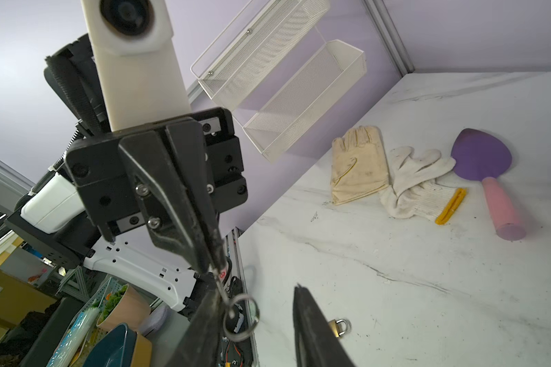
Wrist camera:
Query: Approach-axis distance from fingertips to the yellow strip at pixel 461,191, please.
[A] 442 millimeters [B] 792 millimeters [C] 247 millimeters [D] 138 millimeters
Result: C
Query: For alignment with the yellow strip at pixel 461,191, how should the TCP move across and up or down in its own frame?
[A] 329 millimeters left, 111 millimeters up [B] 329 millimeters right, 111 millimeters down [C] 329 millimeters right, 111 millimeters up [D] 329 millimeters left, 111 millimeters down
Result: B
